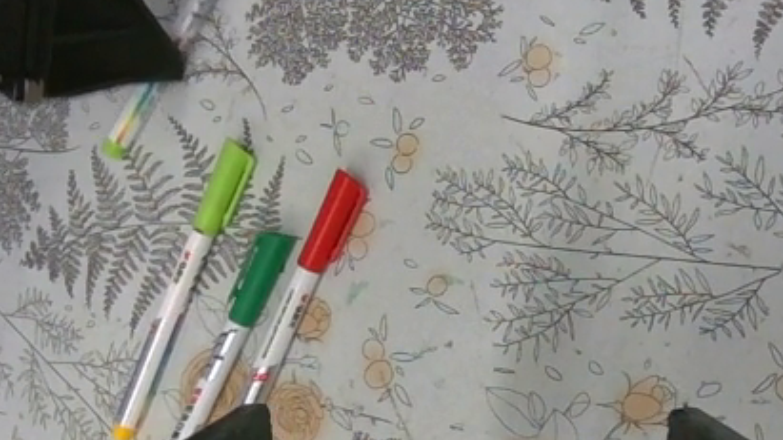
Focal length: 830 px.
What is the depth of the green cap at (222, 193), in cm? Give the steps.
Actual span: about 4.1 cm
Edges: (206, 235), (242, 147)
Span in pixels = sqrt((242 - 206)^2 + (235 - 147)^2) = 95 px
Depth = focal length * actual span / span in pixels = 830 * 4.1 / 95 = 35.8 cm
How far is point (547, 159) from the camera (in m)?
0.306
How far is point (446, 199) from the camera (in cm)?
32.1
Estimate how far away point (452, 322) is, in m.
0.316
